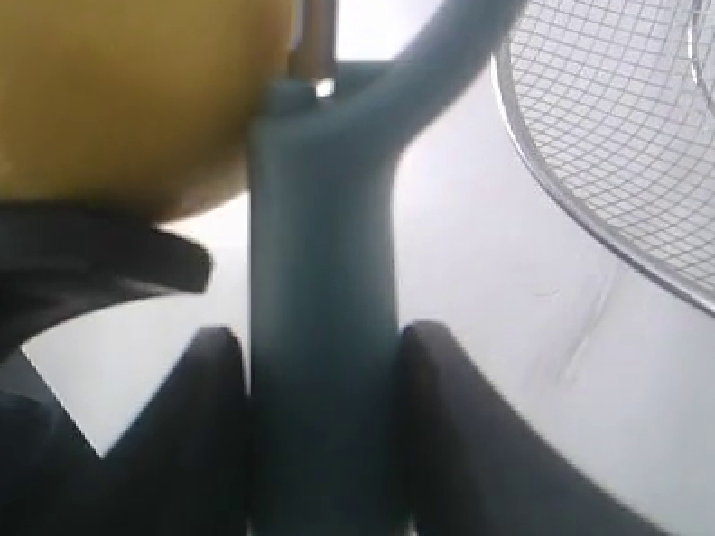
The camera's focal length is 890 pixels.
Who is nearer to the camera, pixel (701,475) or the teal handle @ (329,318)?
The teal handle @ (329,318)

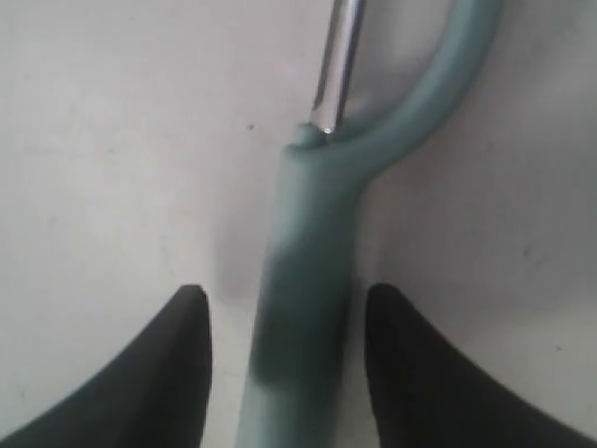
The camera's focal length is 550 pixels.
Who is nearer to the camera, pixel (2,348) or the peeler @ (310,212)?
The peeler @ (310,212)

